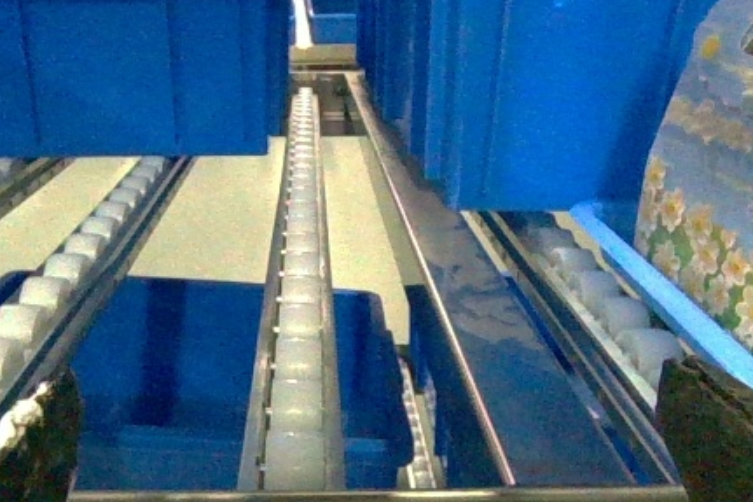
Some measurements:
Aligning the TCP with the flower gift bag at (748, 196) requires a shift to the right.
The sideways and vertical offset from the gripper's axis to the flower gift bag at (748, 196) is 0.195 metres to the right and 0.085 metres down.
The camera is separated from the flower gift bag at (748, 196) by 0.329 metres.
